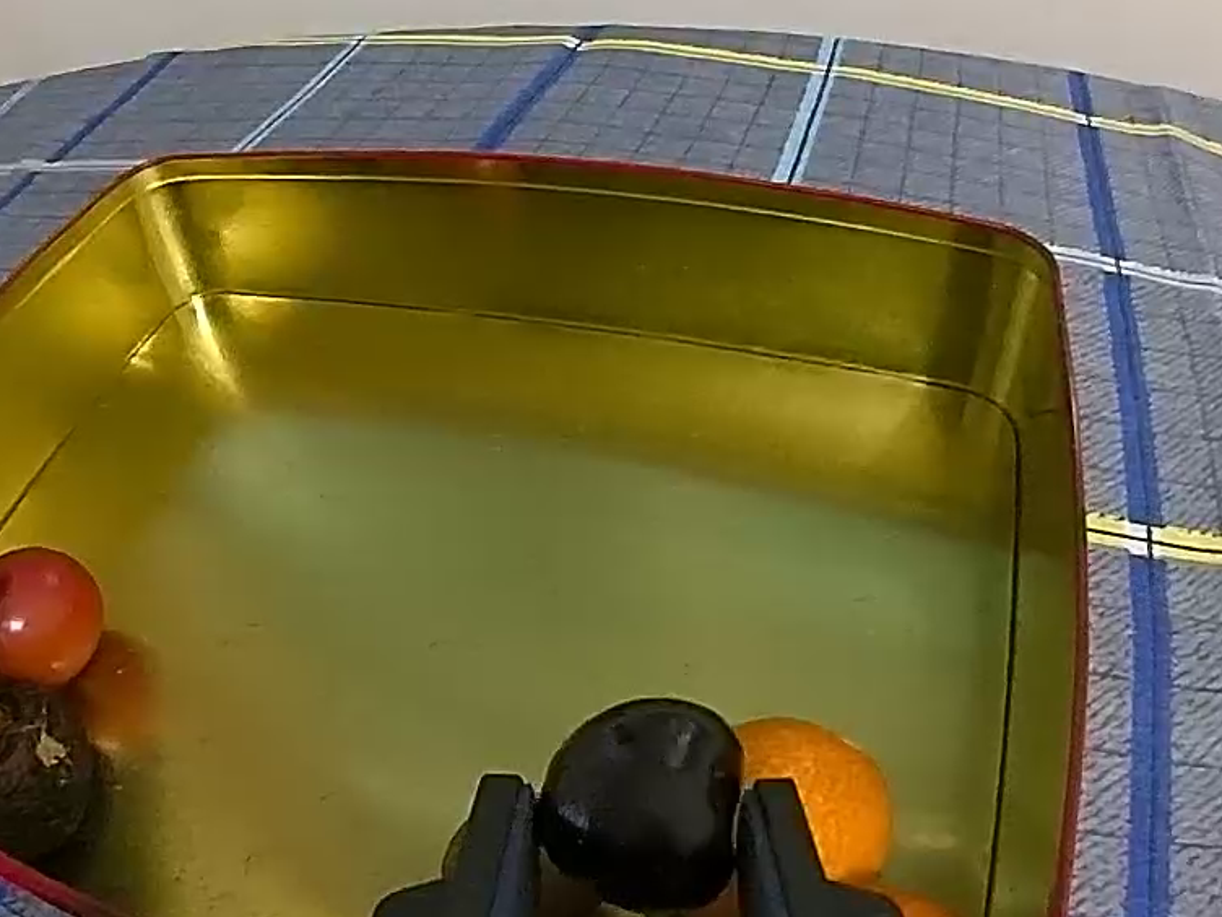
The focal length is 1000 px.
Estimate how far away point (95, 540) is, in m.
0.212
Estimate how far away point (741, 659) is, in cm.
18.7
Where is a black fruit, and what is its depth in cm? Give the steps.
Location: (642, 802)
Edge pixels: (629, 909), (647, 698)
Apparent span = √((647 - 629)² + (909 - 698)²) = 212 px
Actual span ≈ 2.5 cm
Distance from the camera = focal length · actual span / apparent span = 1000 · 2.5 / 212 = 11.8 cm
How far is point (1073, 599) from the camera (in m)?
0.133
